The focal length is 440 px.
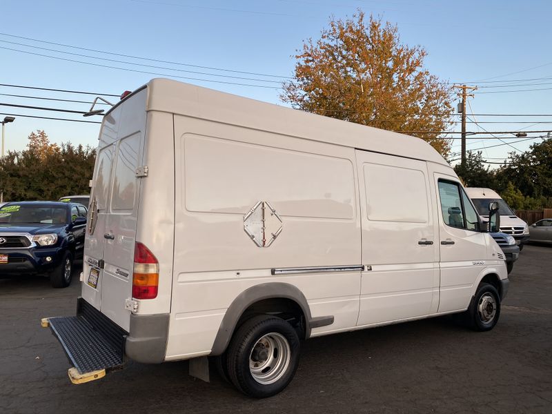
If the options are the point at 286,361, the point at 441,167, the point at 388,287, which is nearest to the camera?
the point at 286,361

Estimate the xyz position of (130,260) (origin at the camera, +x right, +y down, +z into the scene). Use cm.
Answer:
(-115, 42, 349)

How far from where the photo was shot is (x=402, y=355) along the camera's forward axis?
520 centimetres

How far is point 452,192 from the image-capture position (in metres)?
5.90

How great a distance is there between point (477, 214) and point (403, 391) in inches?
120

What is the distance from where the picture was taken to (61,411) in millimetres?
3596

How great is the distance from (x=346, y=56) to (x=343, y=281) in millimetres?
20885

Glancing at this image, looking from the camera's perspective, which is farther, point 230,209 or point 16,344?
point 16,344

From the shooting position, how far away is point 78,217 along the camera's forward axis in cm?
1049

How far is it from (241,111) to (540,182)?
123 feet

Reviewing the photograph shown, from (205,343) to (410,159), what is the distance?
10.8ft

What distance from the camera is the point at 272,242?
3.92 meters

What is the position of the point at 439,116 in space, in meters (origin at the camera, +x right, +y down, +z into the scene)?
(9.20, -5.12, 24.92)

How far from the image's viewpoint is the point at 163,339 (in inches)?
132

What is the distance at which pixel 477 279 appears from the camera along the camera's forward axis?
6.04 metres

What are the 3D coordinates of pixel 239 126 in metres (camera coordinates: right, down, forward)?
(-0.32, -0.70, 3.86)

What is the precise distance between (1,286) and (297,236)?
797cm

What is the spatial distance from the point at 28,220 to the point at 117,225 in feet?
22.7

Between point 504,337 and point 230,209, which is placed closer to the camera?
point 230,209

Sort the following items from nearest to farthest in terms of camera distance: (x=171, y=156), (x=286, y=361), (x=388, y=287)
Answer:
(x=171, y=156) → (x=286, y=361) → (x=388, y=287)

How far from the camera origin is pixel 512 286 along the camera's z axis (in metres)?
10.2

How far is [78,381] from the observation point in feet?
10.3

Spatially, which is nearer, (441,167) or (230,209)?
(230,209)
